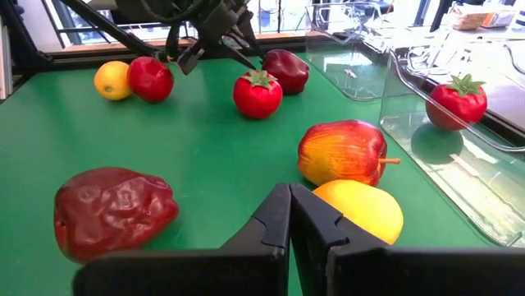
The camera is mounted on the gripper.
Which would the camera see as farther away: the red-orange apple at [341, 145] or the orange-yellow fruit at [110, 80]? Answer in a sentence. The orange-yellow fruit sits farther back.
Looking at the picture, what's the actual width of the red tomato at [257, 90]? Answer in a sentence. I'd say 6.8 centimetres.
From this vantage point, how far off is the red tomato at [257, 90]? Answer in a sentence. The depth is 36.8 centimetres.
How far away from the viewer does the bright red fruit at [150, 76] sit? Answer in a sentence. The depth is 39.9 centimetres.
